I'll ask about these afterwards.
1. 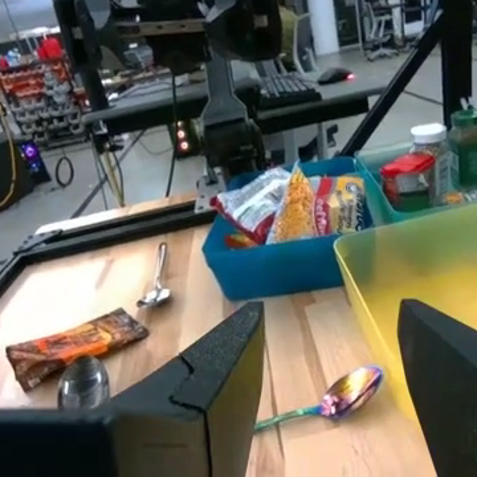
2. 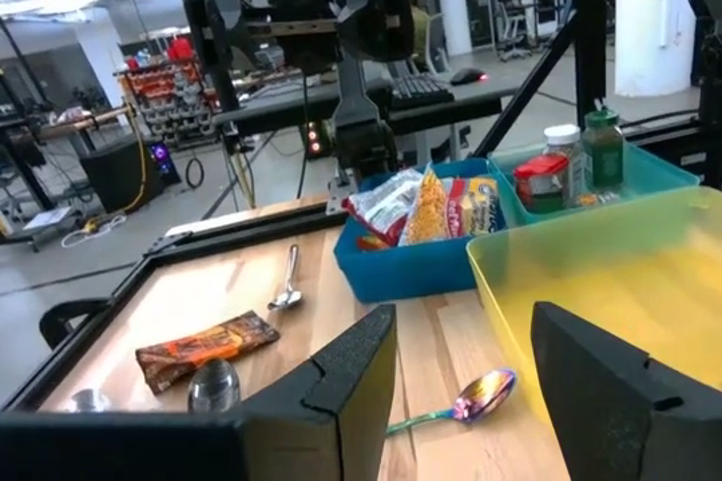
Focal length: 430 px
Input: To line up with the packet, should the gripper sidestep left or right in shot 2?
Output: left
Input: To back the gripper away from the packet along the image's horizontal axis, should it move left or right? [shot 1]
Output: right
